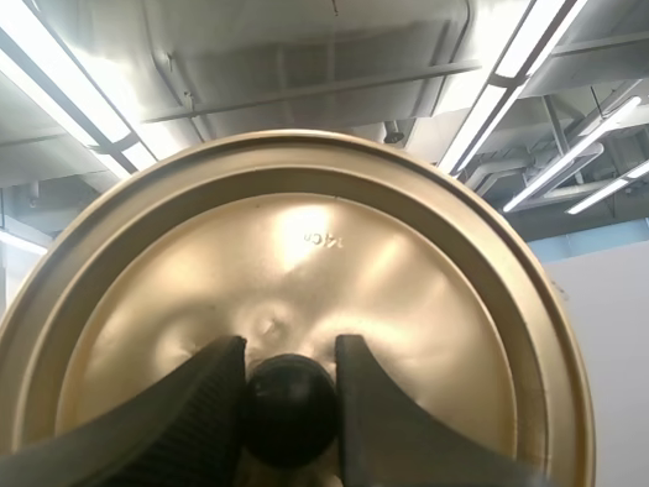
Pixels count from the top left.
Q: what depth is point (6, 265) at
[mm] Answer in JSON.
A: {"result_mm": 4132}
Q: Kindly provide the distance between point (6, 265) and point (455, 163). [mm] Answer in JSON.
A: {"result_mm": 3767}
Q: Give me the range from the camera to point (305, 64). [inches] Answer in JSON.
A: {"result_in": 87.5}
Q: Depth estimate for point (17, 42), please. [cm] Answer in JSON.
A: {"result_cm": 153.9}
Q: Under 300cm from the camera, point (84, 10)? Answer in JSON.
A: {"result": true}
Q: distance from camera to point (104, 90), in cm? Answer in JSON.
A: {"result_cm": 195.4}
